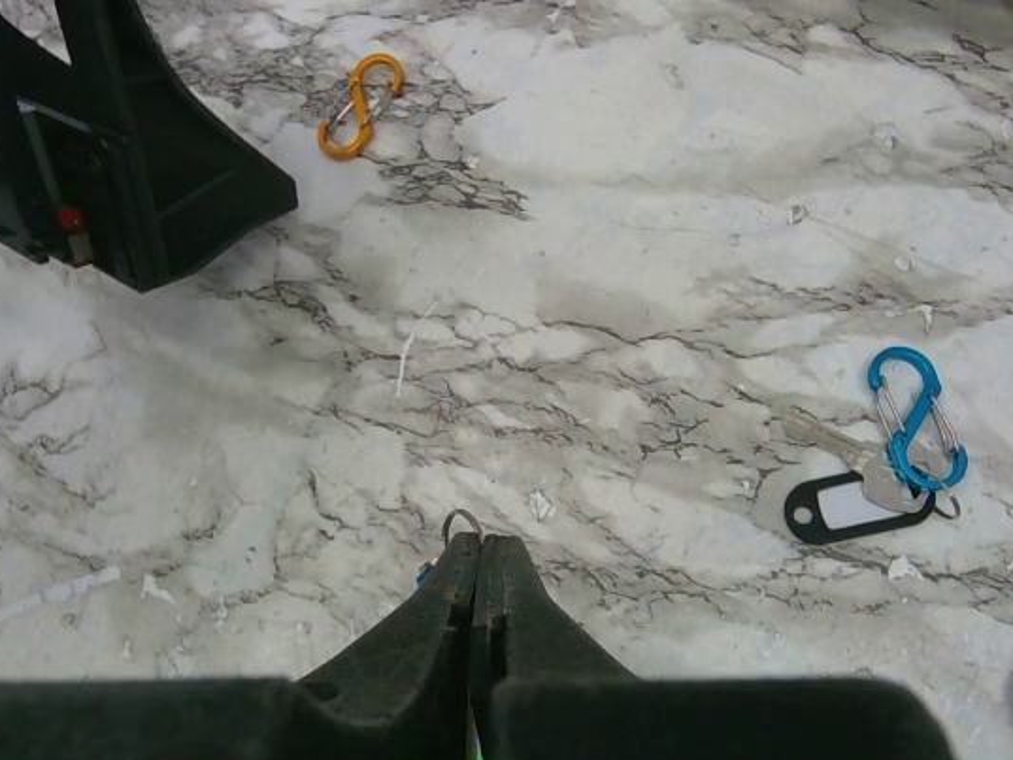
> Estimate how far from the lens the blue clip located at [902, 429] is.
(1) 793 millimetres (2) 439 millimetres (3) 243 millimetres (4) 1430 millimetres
3
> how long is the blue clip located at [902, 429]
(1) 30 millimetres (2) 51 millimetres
2
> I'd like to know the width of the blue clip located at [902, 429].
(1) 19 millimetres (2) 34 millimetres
1
